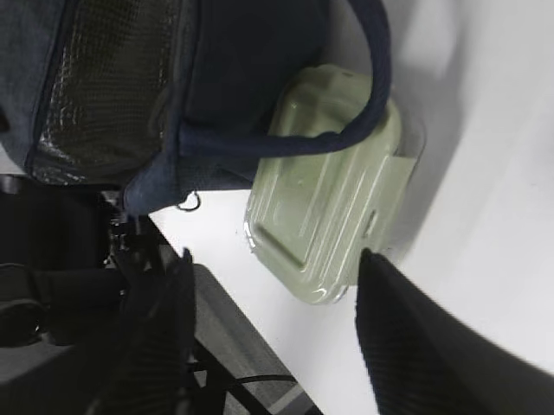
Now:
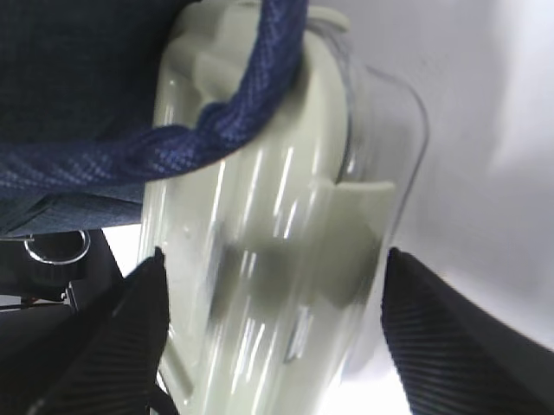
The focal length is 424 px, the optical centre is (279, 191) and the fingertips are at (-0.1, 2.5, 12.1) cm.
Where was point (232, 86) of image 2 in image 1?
[347, 112]
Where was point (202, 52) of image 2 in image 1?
[322, 94]
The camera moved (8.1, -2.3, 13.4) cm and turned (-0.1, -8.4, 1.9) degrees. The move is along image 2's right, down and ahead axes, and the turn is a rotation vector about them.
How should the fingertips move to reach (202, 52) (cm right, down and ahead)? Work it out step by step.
Same point in image 1: (322, 94)
Lens distortion: small
Corrected for the turn = (322, 94) rotated by (0.1, 8.4, -1.9) degrees = (383, 88)
Shift in x = 383 − 202 = 181 px
Pixels from centre = 383 − 279 = 104 px
Depth = (focal length × move right − pixels from centre × move ahead) / shift = (424 × 8.1 − 104 × 13.4) / 181 = (3434.4 − 1393.6) / 181 = 2040.8 / 181 = 11.3 cm
Right of the camera = (x − centre x) × depth / focal length = (202 − 279) × 11.3 / 424 = -2.1 cm
Down from the camera = (y − centre y) × depth / focal length = (52 − 191) × 11.3 / 424 = -3.7 cm
Offset = (right, down, depth) − fingertips = (-2.1, -3.7, 11.3) − (-0.1, 2.5, 12.1) = (-2.0, -6.2, -0.8) cm
Between the fingers? no
